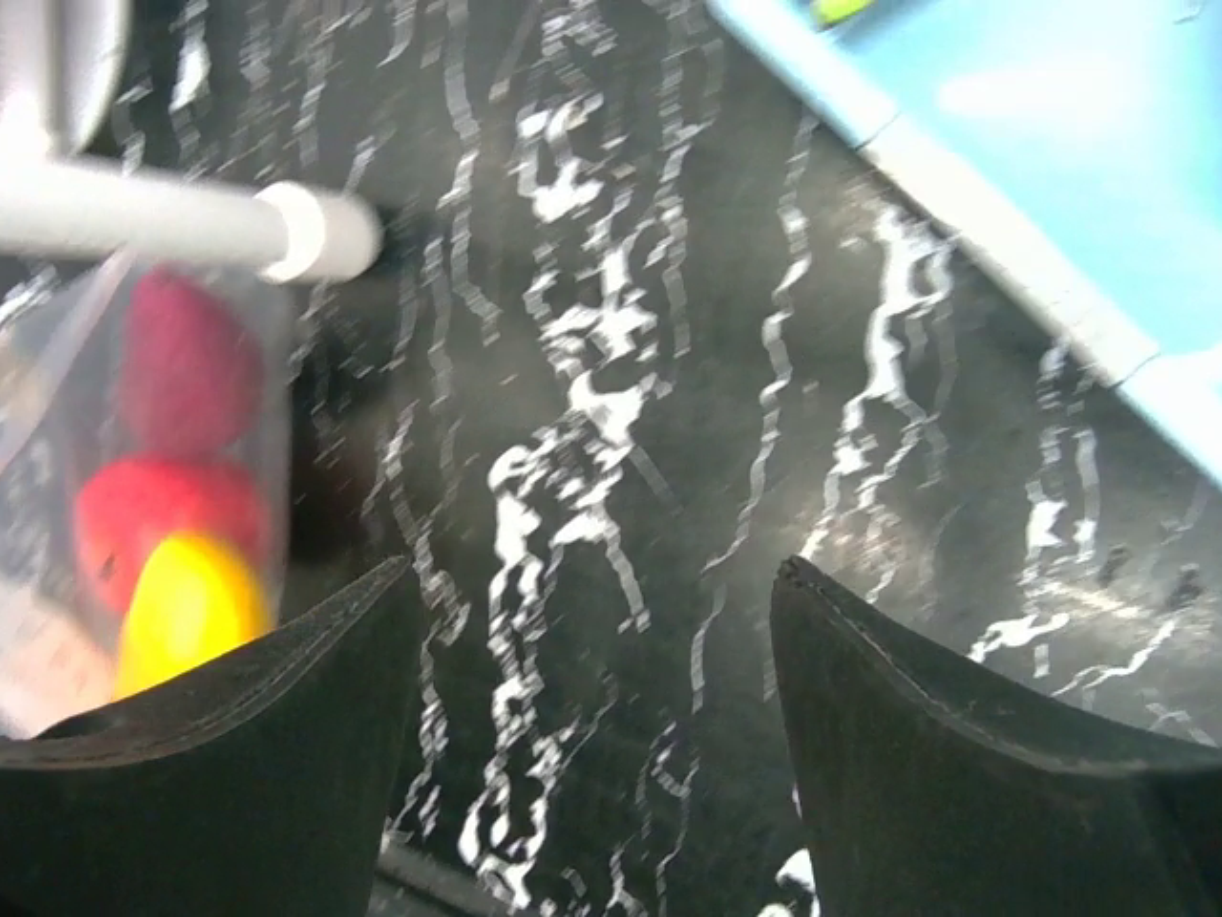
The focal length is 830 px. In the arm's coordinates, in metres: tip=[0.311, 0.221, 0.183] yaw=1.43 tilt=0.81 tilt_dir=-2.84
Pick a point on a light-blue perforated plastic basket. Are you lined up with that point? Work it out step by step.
Light-blue perforated plastic basket: pixel (1083, 125)
Spot straight below the gripper: (782, 451)
Error right in the image ≈ 0.088 m
Error up in the image ≈ 0.103 m
Image right, in the arm's axes = (cos(yaw), sin(yaw)) = (cos(1.43), sin(1.43)) = (0.140, 0.990)
Image up, in the arm's axes = (-sin(yaw), cos(yaw)) = (-0.990, 0.140)
Move = error right × image right + error up × image up = 0.088 × (0.140, 0.990) + 0.103 × (-0.990, 0.140) = (-0.090, 0.102) m
Target = tip + move = (0.311, 0.221) + (-0.090, 0.102) = (0.221, 0.323) m
Length of the move = √((-0.090)² + 0.102²) = 0.136 m
Lined up (within 0.02 m)? 0.136 ≥ 0.02, so no
